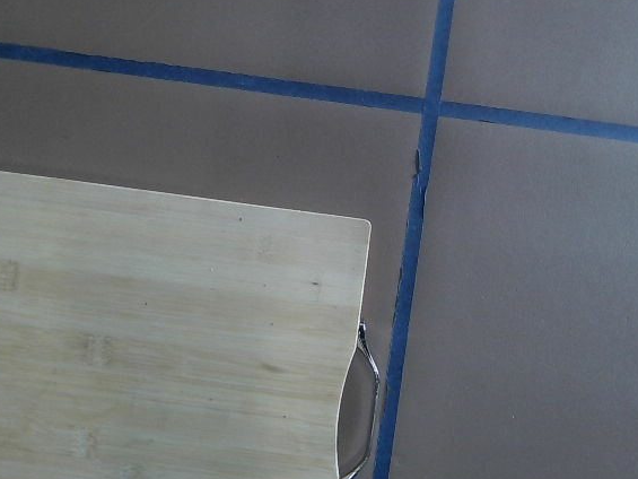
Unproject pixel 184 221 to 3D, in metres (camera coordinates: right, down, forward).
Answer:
(-0.085, -0.011, 0.329)

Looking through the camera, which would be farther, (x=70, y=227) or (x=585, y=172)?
(x=585, y=172)

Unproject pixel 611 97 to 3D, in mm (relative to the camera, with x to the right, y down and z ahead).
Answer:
(193, -94, 347)

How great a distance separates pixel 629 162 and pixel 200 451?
335 mm

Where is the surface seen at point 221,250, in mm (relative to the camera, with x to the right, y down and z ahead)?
(-61, 7, 329)

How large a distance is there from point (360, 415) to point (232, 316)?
10.6cm

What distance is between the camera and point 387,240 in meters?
0.34

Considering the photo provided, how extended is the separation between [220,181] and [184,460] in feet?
0.58

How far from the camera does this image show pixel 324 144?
0.34 metres

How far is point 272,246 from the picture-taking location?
330 mm

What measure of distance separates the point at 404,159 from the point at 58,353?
9.93 inches

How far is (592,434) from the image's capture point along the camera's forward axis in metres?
0.35

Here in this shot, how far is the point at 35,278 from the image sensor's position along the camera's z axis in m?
0.32

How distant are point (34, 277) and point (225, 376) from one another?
0.13 metres

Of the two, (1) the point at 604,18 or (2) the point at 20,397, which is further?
(1) the point at 604,18

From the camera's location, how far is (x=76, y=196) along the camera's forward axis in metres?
0.33

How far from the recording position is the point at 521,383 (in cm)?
34.5

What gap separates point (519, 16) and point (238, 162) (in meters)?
0.21

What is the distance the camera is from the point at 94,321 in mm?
325

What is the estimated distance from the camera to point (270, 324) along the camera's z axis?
0.33 m
